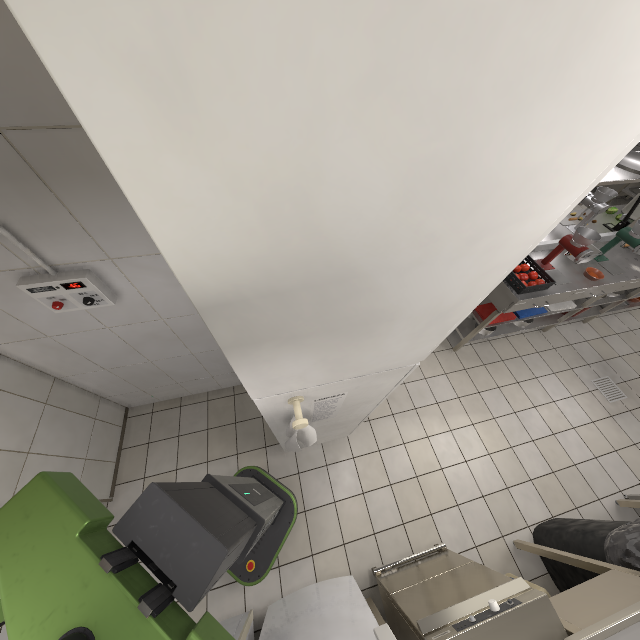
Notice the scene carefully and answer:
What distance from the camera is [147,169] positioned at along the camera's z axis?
18.3 cm

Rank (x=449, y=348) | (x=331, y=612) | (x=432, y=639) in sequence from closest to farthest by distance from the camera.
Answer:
(x=432, y=639) → (x=331, y=612) → (x=449, y=348)

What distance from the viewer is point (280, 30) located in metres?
0.143

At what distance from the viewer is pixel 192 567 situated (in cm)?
45.7

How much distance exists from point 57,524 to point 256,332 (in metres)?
0.502

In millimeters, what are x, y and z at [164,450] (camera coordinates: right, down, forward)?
(-1186, 996, 1869)

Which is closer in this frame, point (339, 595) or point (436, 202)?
point (436, 202)

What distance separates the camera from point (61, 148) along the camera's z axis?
0.625m

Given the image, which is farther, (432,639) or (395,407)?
(395,407)

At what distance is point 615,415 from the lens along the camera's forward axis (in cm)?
221.8

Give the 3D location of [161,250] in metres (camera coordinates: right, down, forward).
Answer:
(-0.155, -0.068, 0.240)

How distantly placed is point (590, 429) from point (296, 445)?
2.799 m

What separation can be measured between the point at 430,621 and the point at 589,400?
252.3 centimetres

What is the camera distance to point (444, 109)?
7.76 inches

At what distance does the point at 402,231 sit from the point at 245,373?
0.407 m

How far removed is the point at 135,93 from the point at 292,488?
213.0 cm

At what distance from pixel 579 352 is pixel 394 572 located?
2791mm

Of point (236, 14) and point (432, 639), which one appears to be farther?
point (432, 639)

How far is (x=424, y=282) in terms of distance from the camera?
397 millimetres

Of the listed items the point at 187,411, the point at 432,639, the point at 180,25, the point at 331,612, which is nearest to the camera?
the point at 180,25

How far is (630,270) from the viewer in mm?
1989

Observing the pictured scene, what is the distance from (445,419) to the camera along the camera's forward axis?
211.4 cm

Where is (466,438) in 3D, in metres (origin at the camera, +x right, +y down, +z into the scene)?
(1.219, 0.986, 2.038)
